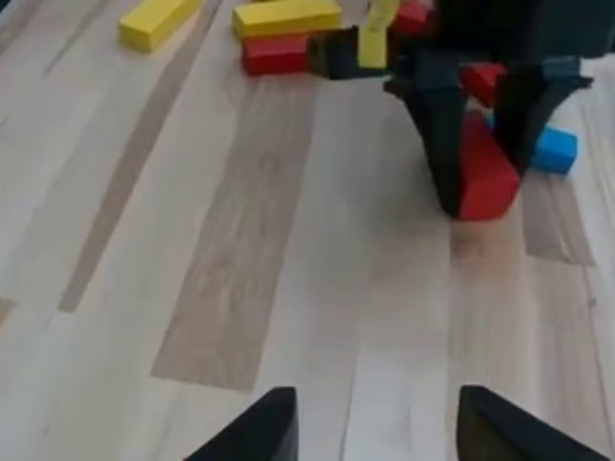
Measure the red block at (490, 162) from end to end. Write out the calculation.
Real size ≈ 5.3 cm
Edge pixels: (487, 219), (492, 130)
Size in the image = √((492 − 487)² + (219 − 130)²) = 89 px
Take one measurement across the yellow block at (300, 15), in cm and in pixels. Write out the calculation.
Real size ≈ 7.8 cm
Edge pixels: (233, 22), (339, 11)
Size in the image = √((339 − 233)² + (22 − 11)²) = 107 px
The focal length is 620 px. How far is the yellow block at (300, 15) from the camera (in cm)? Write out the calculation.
Depth = focal length × real size ÷ size in the image = 620 × 7.8 ÷ 107 = 45.2 cm
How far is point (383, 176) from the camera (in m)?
0.370
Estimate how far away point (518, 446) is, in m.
0.079
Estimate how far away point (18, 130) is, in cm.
35.9
